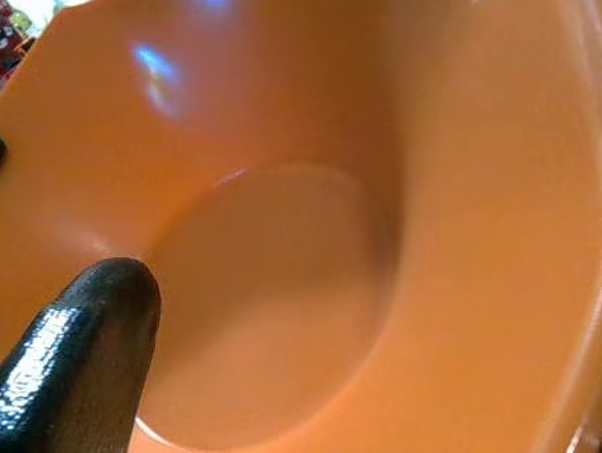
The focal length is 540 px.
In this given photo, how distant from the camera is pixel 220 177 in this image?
17.9 centimetres

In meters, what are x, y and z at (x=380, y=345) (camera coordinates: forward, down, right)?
(0.110, 0.024, 0.016)

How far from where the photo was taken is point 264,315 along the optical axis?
14.2 centimetres

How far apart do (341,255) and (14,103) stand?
13.1 centimetres

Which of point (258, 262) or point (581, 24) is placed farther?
point (258, 262)

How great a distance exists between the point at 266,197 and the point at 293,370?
5.7cm

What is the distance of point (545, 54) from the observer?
0.067 m

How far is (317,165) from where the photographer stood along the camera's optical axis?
158 mm

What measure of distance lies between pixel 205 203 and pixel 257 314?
0.051 m

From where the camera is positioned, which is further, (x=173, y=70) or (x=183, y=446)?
(x=173, y=70)

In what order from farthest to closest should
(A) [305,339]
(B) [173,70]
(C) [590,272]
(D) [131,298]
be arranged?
(B) [173,70]
(A) [305,339]
(D) [131,298]
(C) [590,272]

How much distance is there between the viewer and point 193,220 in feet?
0.586

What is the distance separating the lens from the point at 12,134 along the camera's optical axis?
7.26 inches

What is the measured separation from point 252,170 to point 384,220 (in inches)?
2.25

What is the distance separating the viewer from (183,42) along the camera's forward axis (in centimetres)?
17.6

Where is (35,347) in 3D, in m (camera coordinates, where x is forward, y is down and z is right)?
(0.065, 0.015, -0.033)

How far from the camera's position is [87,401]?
67mm

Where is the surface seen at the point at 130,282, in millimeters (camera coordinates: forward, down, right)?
(88, 9, -28)

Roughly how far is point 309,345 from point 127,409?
0.054 meters

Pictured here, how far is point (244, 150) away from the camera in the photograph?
0.574ft

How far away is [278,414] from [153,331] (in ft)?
0.137

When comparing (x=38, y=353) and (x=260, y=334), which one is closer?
(x=38, y=353)

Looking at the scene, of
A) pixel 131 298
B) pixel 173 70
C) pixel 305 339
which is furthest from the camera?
pixel 173 70
